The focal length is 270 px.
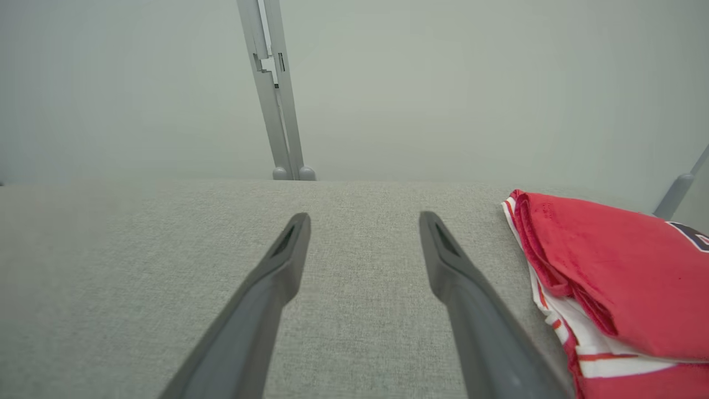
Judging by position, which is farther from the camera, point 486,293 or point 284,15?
point 284,15

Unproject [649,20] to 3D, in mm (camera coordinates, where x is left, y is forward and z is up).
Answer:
(-538, 460, 324)

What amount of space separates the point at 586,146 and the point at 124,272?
832 millimetres

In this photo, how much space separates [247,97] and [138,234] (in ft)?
1.436

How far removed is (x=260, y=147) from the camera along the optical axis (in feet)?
2.283

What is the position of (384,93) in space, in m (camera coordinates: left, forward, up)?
(-0.065, 0.590, 0.225)

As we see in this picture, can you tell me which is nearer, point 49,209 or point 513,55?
point 49,209

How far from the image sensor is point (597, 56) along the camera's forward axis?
0.504m

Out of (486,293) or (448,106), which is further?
(448,106)

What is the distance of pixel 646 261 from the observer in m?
0.200

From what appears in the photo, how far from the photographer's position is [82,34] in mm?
586

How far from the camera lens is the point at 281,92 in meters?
0.613

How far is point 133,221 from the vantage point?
30.7 cm

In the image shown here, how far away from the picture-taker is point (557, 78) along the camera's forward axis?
0.534m

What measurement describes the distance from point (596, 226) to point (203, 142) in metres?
0.784

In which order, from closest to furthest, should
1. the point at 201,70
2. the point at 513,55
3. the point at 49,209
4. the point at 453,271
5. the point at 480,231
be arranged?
the point at 453,271, the point at 480,231, the point at 49,209, the point at 513,55, the point at 201,70

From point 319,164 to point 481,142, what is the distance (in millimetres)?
389

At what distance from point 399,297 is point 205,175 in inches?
28.58

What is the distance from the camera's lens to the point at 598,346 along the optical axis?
15.5 centimetres

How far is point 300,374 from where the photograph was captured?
167 mm

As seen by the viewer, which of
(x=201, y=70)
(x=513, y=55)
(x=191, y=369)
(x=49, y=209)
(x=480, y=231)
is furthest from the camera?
(x=201, y=70)

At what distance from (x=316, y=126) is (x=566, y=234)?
1.769 feet

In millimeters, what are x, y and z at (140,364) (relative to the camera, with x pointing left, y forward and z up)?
(140, 173, -109)
